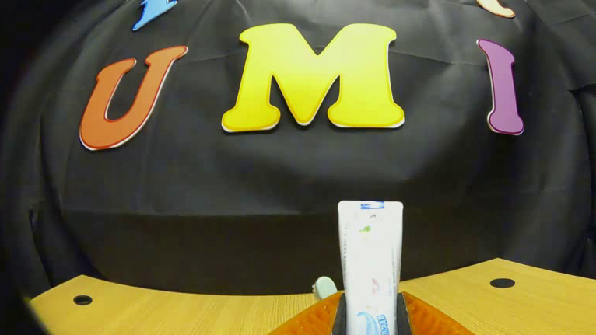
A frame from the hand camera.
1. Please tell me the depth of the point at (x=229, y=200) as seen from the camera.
0.390m
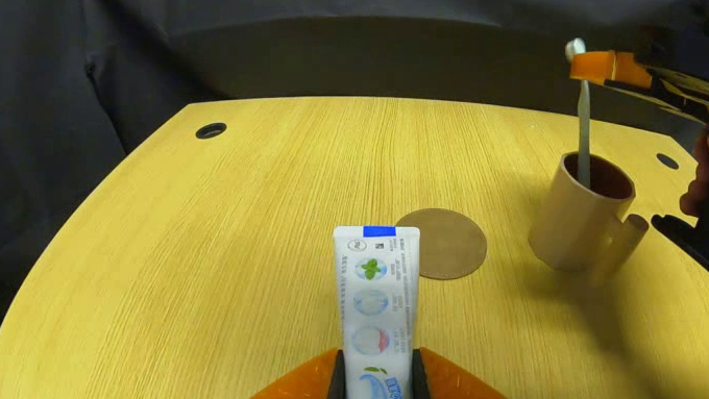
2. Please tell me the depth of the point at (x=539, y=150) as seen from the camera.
0.397m
